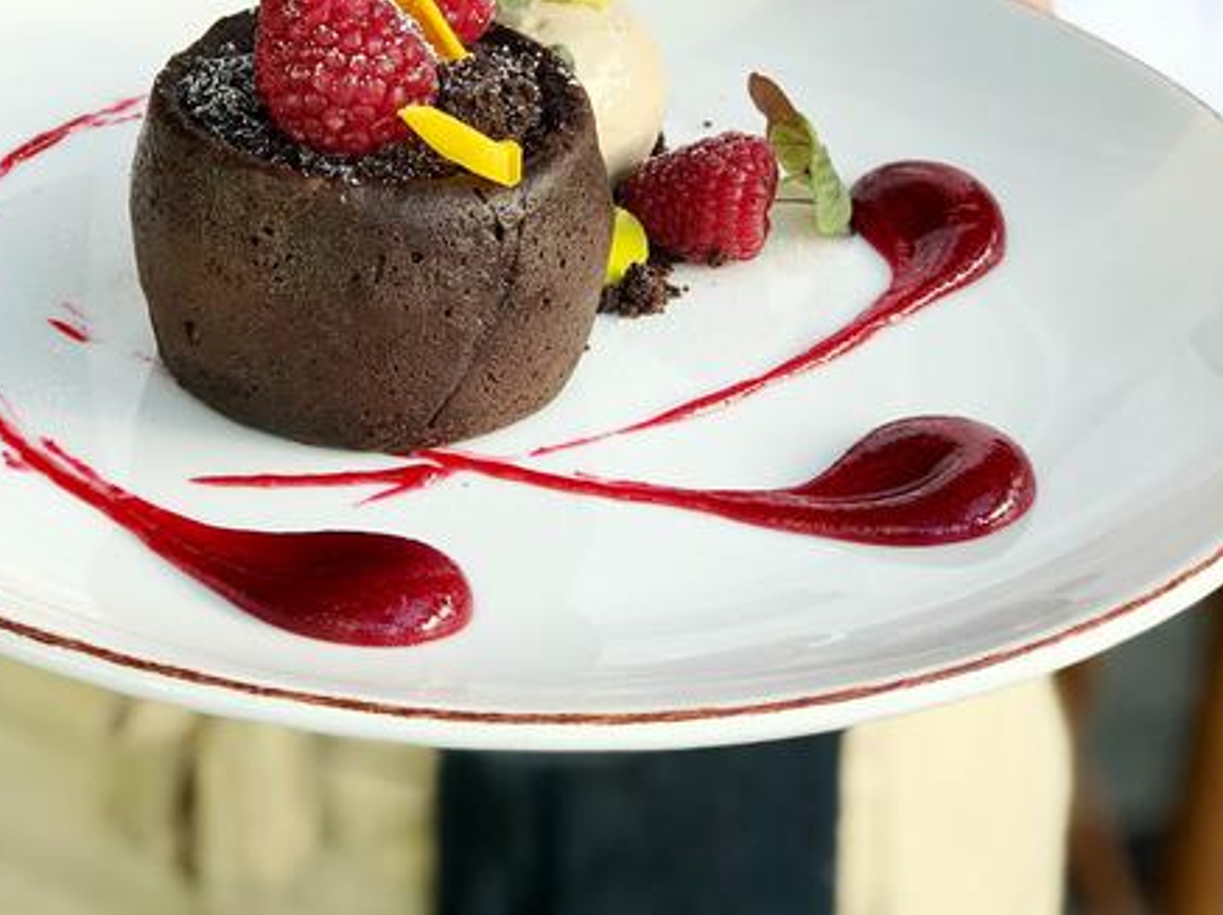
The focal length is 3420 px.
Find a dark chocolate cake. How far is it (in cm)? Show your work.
Position in the image: (368, 253)
Edge pixels: (138, 242), (603, 264)
Apparent span = sqrt((603 - 138)^2 + (264 - 242)^2) = 466 px
True span: about 6.5 cm
Depth = focal length * true span / apparent span = 3420 * 6.5 / 466 = 47.7 cm
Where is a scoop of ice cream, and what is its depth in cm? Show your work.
Position in the image: (605, 68)
Edge pixels: (558, 1), (653, 146)
Apparent span = sqrt((653 - 558)^2 + (146 - 1)^2) = 173 px
True span: about 2.8 cm
Depth = focal length * true span / apparent span = 3420 * 2.8 / 173 = 55.4 cm
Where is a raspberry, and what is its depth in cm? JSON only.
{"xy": [337, 60], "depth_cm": 46.6}
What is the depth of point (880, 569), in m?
0.449
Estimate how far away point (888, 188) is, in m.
0.536
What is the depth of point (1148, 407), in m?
0.475
